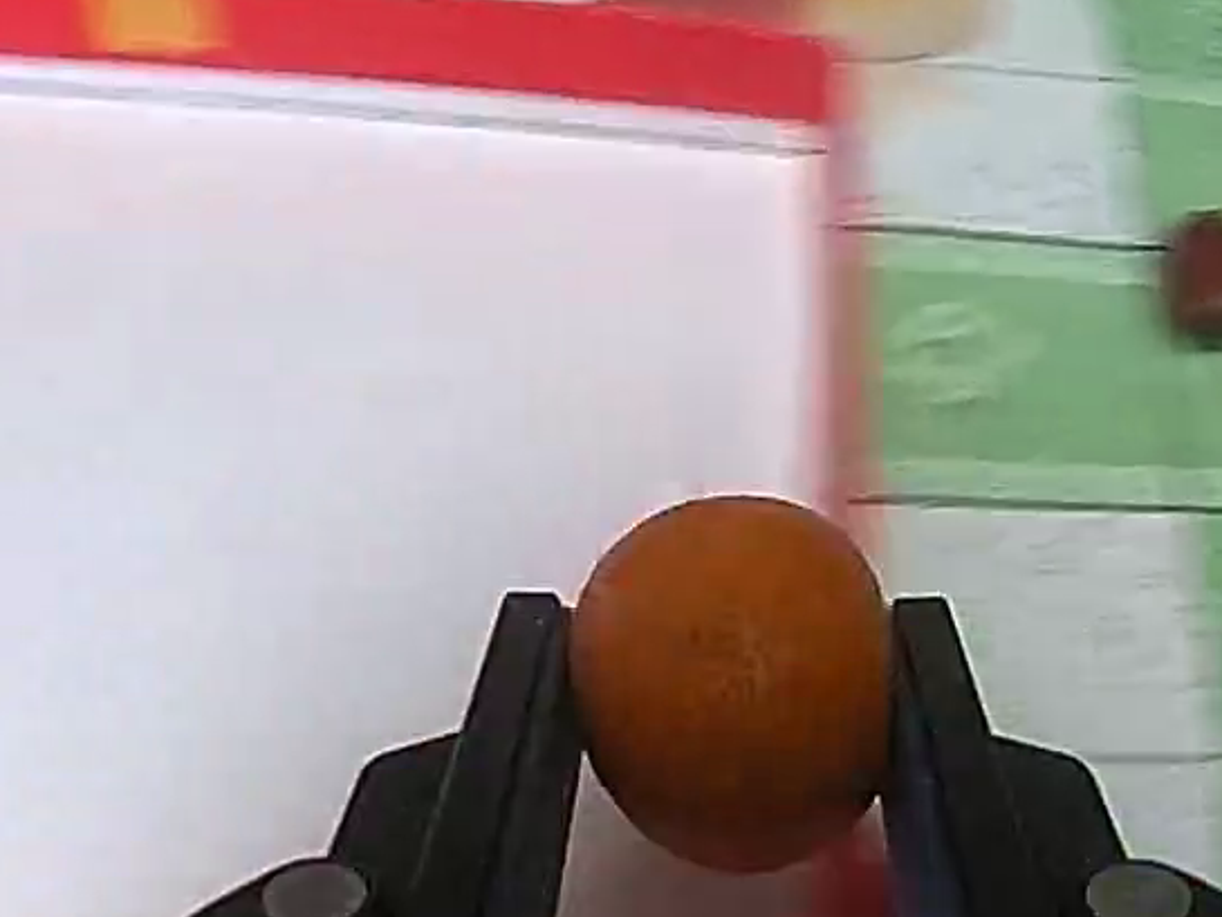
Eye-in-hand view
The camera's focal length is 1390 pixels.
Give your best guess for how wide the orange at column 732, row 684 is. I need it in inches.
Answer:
about 1 inch
